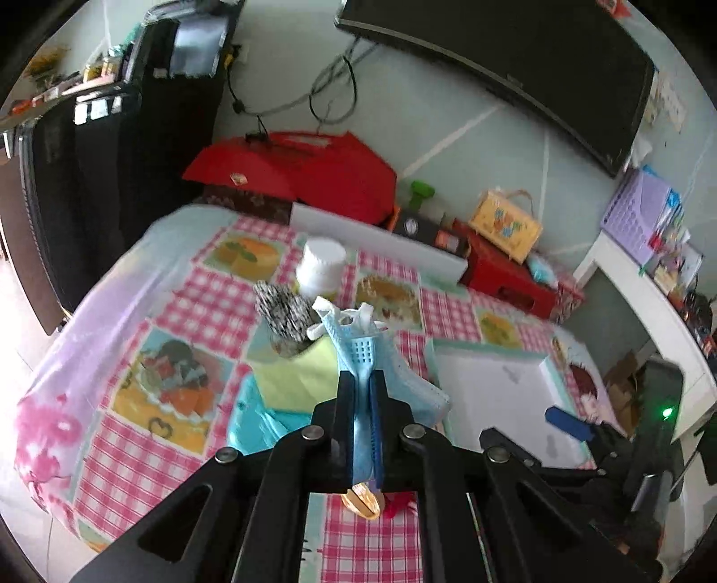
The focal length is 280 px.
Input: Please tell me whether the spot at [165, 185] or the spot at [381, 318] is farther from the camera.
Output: spot at [165, 185]
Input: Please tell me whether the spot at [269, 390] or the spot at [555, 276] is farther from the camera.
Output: spot at [555, 276]
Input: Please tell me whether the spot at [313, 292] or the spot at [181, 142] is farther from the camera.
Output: spot at [181, 142]
